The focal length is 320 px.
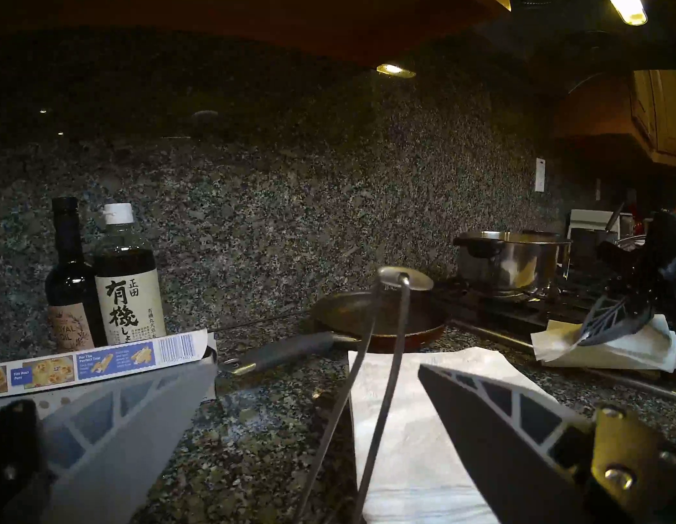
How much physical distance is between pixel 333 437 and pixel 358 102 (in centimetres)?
55.8

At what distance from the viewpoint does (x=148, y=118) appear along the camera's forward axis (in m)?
0.390

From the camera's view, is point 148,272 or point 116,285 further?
point 148,272

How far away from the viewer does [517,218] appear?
0.995m

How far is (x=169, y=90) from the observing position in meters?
0.400

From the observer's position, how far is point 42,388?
210 millimetres

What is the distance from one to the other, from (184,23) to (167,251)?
32.1 centimetres

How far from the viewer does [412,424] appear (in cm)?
21.1

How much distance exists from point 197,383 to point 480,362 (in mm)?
285

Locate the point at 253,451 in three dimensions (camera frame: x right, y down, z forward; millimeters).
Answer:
(-68, 156, 236)

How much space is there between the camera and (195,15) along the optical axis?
0.369m

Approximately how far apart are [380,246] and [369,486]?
534 mm

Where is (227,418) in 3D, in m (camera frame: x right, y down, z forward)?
(-0.105, 0.150, 0.277)

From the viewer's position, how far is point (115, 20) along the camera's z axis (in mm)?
330

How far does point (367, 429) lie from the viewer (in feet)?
0.671

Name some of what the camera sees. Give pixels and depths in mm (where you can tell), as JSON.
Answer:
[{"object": "napkin holder", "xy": [405, 280]}, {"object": "bottle", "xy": [126, 284], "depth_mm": 305}, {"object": "frying pan", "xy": [383, 317]}]

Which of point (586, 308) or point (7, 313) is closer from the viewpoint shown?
point (7, 313)

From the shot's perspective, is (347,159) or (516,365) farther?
(347,159)
